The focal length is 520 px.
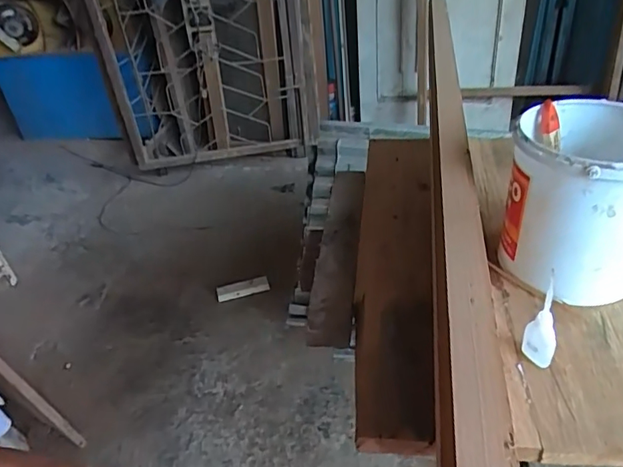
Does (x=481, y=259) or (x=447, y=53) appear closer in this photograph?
(x=481, y=259)

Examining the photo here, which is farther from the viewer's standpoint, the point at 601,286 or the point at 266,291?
the point at 266,291

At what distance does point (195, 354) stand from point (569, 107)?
59.43 inches

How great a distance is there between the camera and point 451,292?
463 millimetres

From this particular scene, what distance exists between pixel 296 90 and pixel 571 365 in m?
2.491

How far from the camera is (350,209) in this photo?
82.8cm

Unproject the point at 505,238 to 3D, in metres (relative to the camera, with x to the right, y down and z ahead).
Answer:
(0.253, 0.007, 0.660)

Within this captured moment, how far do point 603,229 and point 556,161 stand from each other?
0.096m

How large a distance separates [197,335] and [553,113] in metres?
1.515

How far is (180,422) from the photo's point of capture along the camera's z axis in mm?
1577

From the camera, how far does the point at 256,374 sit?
172.7cm

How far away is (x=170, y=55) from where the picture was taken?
2331mm

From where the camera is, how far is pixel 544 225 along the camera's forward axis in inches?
23.27

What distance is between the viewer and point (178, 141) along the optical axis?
8.984 ft

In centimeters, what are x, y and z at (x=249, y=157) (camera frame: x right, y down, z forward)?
(-32.3, -40.1, 274.2)

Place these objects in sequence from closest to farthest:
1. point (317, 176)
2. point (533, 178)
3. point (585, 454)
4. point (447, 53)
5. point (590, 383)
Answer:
point (585, 454) → point (590, 383) → point (533, 178) → point (447, 53) → point (317, 176)

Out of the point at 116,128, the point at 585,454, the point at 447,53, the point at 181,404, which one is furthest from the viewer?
the point at 116,128

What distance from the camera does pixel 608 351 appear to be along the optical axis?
54.8cm

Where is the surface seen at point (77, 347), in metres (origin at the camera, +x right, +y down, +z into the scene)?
(-0.835, 0.411, 1.916)

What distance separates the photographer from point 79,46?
243.7 cm

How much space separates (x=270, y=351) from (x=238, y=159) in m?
1.223

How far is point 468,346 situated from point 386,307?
0.222m

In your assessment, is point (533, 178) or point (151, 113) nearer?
point (533, 178)
